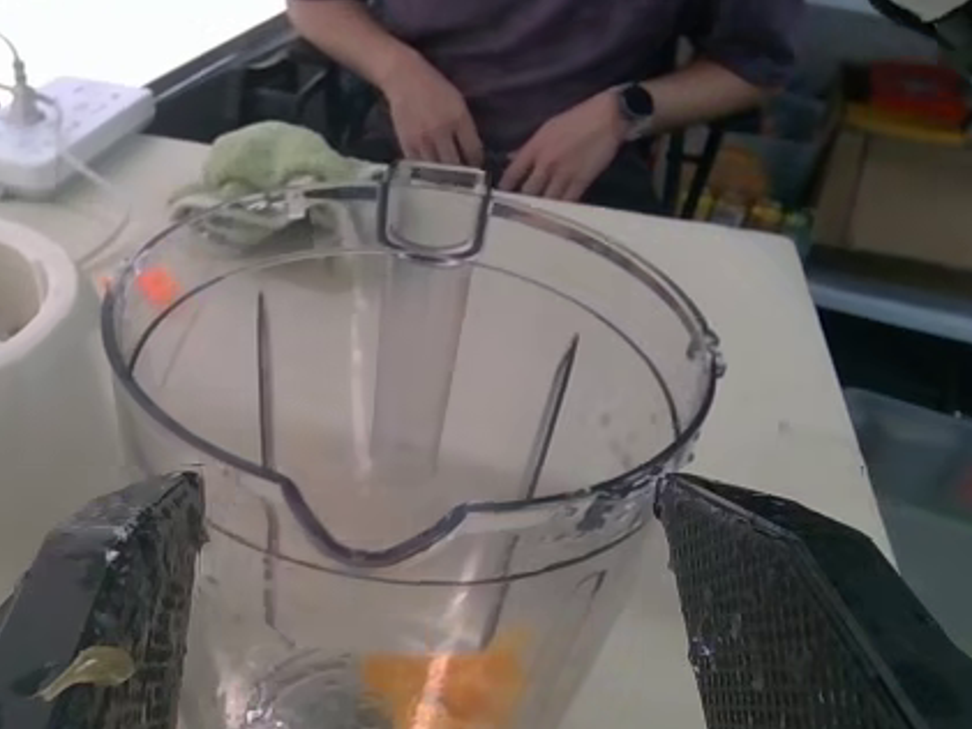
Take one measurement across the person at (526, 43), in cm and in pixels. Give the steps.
Physical size ≈ 55.2 cm
Opposite edges: (312, 43), (797, 43)
Size in pixels = 797 - 312 = 485 px
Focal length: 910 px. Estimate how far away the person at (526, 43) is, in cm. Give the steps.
Distance from the camera = focal length · physical size / size in pixels = 910 · 55.2 / 485 = 103.6 cm
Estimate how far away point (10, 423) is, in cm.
22.6
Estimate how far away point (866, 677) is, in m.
0.064
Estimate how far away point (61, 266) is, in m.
0.259
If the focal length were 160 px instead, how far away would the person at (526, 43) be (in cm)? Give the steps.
Distance from the camera = focal length · physical size / size in pixels = 160 · 55.2 / 485 = 18.2 cm
